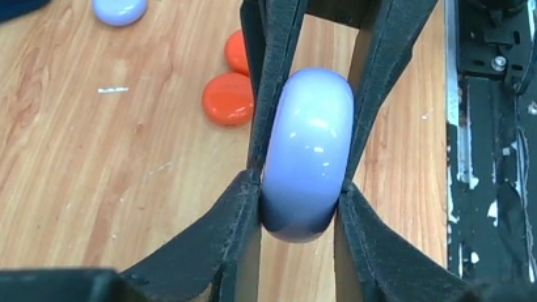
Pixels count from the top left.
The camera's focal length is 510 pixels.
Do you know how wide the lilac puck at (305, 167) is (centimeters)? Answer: 2.0 centimeters, roughly.
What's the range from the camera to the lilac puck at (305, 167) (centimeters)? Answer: Close to 12.6 centimeters.
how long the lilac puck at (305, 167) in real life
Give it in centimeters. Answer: Roughly 4.7 centimeters at its longest.
